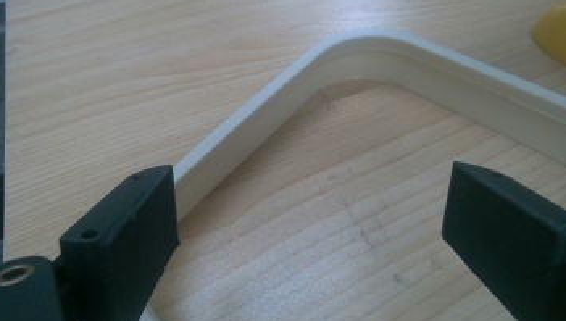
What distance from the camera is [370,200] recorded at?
161 mm

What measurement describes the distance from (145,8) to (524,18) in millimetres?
260

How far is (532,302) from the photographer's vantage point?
6.9 centimetres

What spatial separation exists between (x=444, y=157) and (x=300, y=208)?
0.076 meters

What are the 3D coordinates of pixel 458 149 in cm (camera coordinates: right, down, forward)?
(8.8, -0.6, 17.6)

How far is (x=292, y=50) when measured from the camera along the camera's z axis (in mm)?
221

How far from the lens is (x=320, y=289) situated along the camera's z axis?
0.139 m

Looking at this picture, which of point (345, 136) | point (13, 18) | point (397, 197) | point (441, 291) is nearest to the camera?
point (441, 291)

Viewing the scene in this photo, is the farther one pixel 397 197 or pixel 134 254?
pixel 397 197

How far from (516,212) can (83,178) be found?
177 millimetres

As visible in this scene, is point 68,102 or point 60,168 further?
point 68,102

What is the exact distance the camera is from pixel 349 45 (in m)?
0.178

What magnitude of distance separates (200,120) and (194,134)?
0.010 meters

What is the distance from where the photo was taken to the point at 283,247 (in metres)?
0.149

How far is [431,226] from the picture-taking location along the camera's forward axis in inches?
6.04

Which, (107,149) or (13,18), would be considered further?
(13,18)

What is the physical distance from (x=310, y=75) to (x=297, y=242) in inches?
3.25

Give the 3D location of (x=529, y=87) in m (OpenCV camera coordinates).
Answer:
(0.108, -0.032, 0.155)

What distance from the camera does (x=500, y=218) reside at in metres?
0.077

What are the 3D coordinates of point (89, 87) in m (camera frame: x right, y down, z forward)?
(-0.116, -0.043, 0.206)

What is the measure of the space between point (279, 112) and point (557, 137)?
0.131 meters

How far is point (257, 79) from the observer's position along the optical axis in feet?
0.679

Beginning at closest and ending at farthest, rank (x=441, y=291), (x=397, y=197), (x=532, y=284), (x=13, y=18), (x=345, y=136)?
(x=532, y=284), (x=441, y=291), (x=397, y=197), (x=345, y=136), (x=13, y=18)
